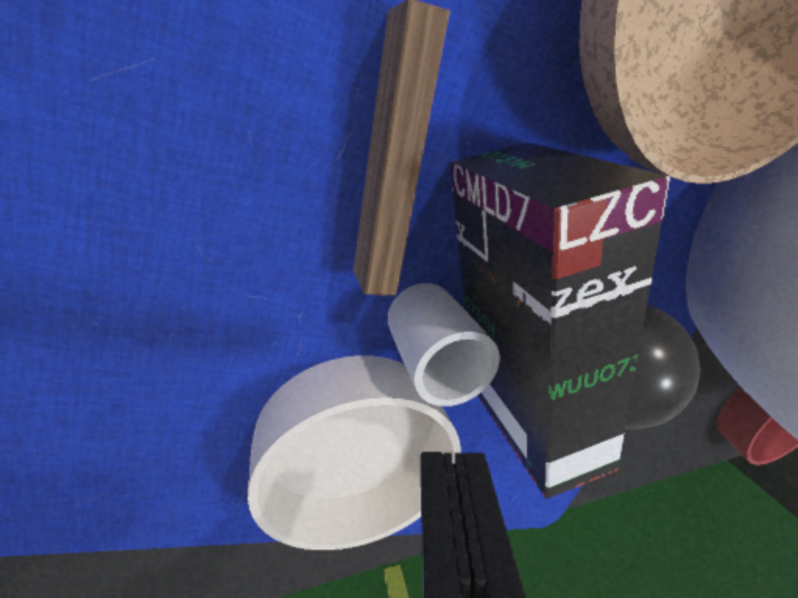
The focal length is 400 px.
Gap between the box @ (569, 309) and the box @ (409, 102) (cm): 1.8 cm
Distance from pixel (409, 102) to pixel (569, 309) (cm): 7.1 cm
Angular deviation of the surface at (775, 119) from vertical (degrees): 13°
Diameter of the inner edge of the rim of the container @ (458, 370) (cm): 2.6 cm
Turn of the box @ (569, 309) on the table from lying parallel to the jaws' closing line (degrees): 81°
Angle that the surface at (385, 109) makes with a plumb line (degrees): 1°
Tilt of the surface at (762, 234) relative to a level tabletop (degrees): 74°
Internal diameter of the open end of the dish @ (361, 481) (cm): 8.2 cm
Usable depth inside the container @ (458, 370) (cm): 3.1 cm
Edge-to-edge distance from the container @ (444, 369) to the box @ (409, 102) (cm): 1.3 cm
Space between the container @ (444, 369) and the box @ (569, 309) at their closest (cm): 0.4 cm
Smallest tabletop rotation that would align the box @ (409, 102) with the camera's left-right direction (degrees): 80°
